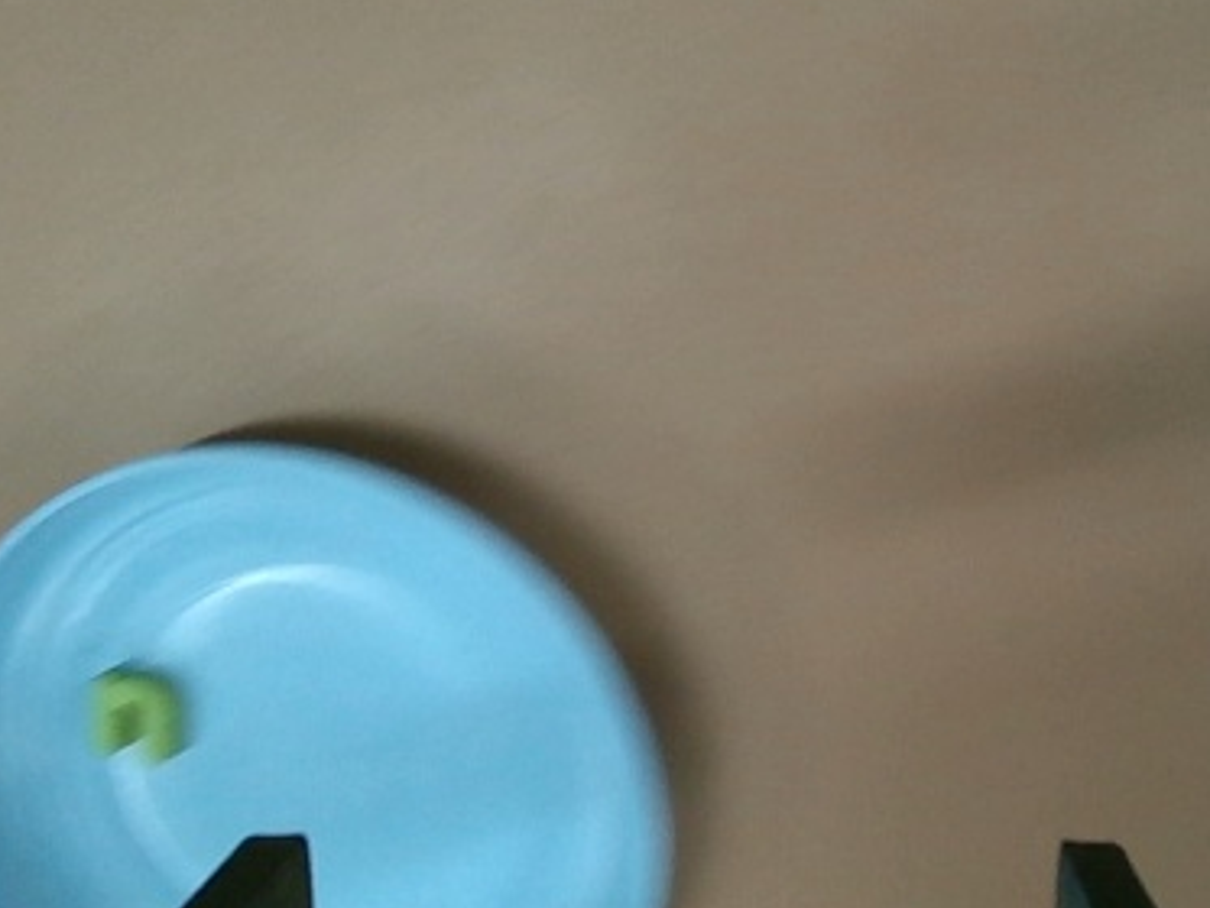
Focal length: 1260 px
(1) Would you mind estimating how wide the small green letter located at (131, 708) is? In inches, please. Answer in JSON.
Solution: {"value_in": 1.0}
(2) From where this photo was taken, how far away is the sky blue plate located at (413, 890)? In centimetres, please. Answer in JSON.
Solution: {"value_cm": 35.0}
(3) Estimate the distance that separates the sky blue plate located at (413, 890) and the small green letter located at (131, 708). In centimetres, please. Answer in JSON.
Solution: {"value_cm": 9.2}
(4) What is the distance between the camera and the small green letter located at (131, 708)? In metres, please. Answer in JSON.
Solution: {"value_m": 0.343}
